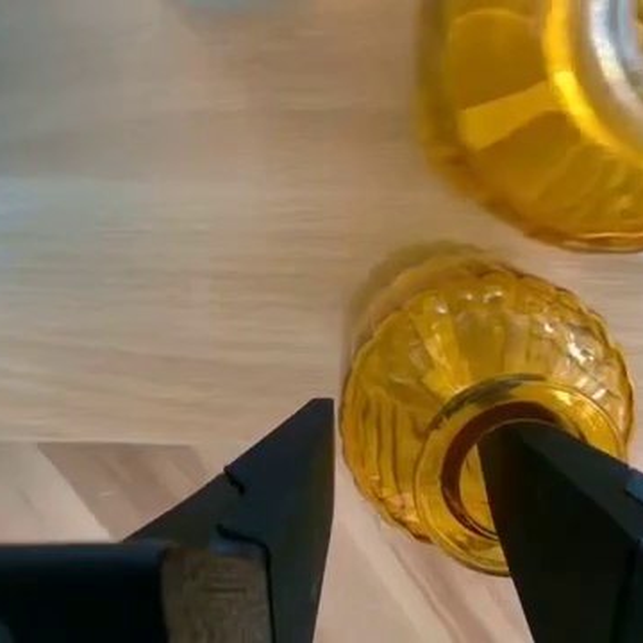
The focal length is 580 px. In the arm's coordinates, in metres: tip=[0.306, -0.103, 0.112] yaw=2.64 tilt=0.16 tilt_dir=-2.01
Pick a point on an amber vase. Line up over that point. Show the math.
Amber vase: pixel (484, 420)
Where the gripper would land: (420, 421)
Error right in the picture ≈ 0.011 m
Error up in the picture ≈ 0.003 m
Picture right, in the arm's axes = (cos(yaw), sin(yaw)) = (cos(2.64), sin(2.64)) = (-0.877, 0.481)
Picture up, in the arm's axes = (-sin(yaw), cos(yaw)) = (-0.481, -0.877)
Move = error right × picture right + error up × picture up = 0.011 × (-0.877, 0.481) + 0.003 × (-0.481, -0.877) = (-0.011, 0.003) m
New position = tip + move = (0.306, -0.103) + (-0.011, 0.003) = (0.295, -0.100) m
Length of the move = √((-0.011)² + 0.003²) = 0.011 m
Already lined up (within 0.02 m)? 0.011 < 0.02, so yes
